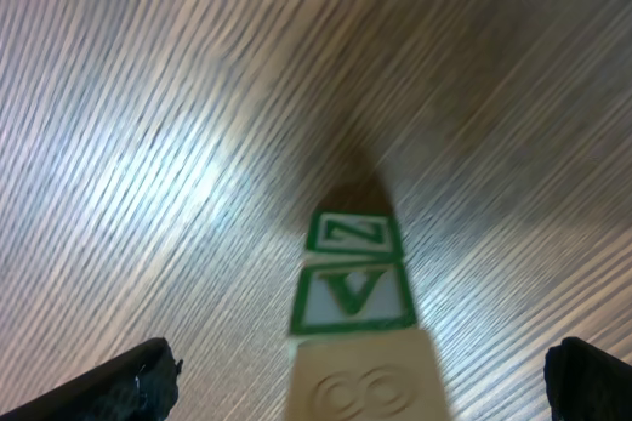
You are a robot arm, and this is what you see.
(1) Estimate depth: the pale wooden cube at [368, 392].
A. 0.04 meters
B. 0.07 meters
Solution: B.
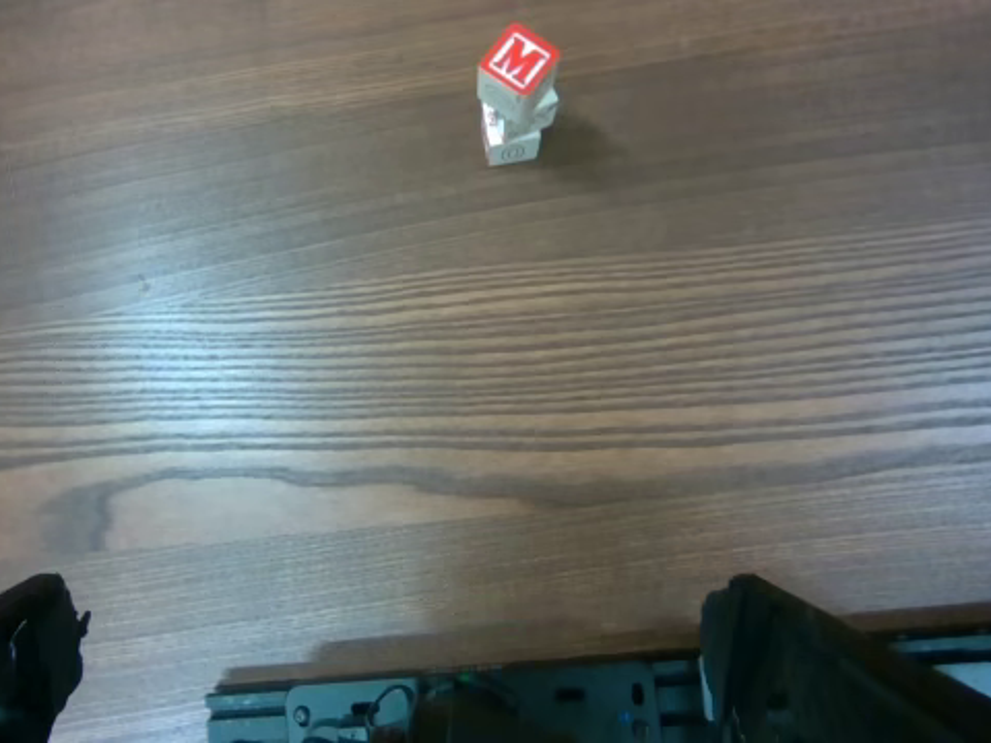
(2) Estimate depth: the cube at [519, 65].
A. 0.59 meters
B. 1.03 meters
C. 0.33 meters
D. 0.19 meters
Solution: C.
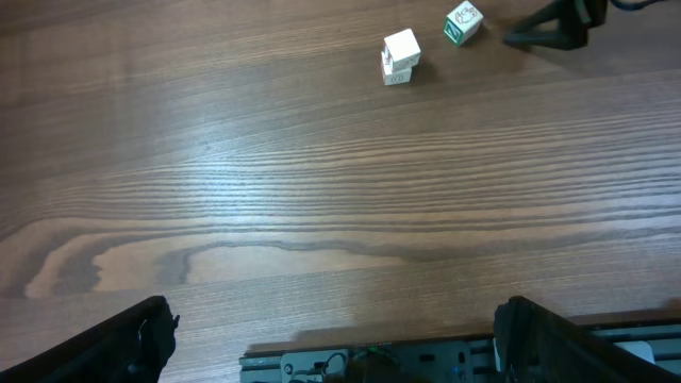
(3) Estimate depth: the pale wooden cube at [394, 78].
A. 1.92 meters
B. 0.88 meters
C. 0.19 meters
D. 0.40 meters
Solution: D.
